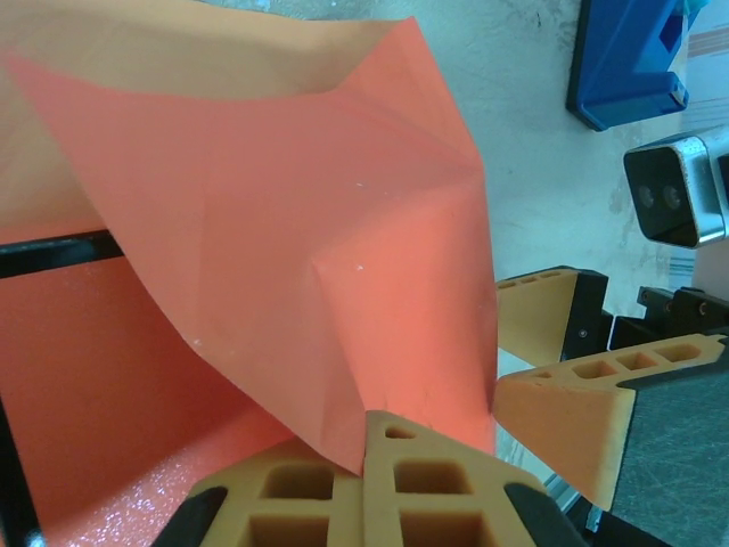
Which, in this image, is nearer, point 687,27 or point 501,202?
point 501,202

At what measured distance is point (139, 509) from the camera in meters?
0.090

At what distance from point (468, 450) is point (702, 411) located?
0.078 metres

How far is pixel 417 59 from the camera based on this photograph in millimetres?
210

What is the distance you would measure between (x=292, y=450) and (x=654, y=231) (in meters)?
0.191

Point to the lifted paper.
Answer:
[286,205]

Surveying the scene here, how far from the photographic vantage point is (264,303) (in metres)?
0.096

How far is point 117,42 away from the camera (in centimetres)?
14.0

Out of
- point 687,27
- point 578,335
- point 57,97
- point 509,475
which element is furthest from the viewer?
point 687,27

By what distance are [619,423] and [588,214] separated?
32.2 centimetres

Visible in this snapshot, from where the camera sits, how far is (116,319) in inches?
3.30

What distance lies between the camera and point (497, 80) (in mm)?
278

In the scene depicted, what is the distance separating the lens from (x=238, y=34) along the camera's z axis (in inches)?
6.54

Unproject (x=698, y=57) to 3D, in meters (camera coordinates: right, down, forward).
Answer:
(0.441, -0.277, 0.572)

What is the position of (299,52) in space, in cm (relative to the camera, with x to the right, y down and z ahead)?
(-2.5, -9.0, 18.4)

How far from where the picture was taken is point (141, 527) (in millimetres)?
91
